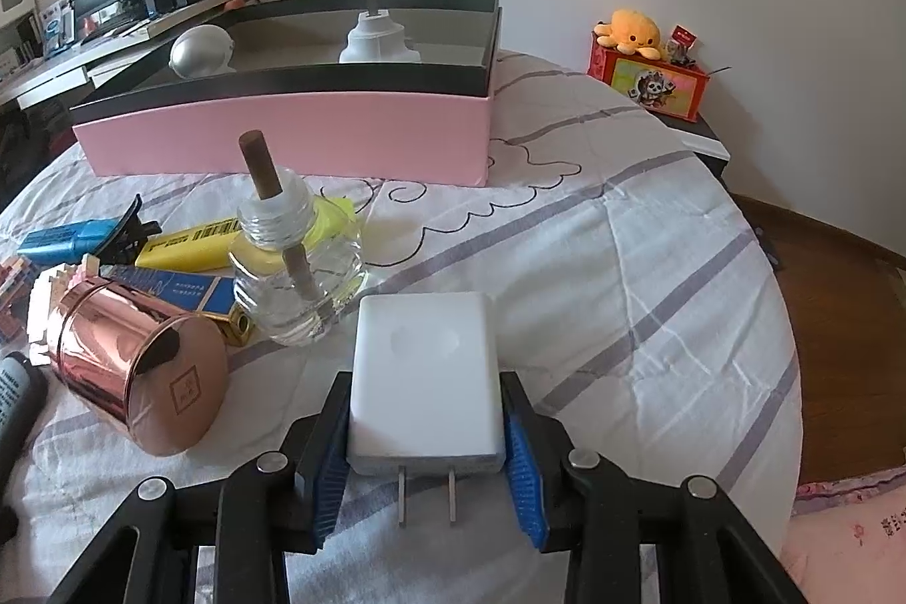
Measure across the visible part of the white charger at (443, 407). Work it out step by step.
Actual span ≈ 3.7 cm
Edge pixels: (350, 411), (500, 406)
Span in the image = √((500 - 350)² + (411 - 406)²) = 150 px
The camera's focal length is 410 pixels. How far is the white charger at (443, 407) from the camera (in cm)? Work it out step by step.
Depth = focal length × actual span / span in the image = 410 × 3.7 / 150 = 10.1 cm
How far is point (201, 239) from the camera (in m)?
0.155
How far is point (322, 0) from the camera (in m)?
0.325
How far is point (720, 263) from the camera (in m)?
0.152
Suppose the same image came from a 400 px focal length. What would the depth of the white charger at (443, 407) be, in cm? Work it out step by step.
Depth = focal length × actual span / span in the image = 400 × 3.7 / 150 = 9.9 cm
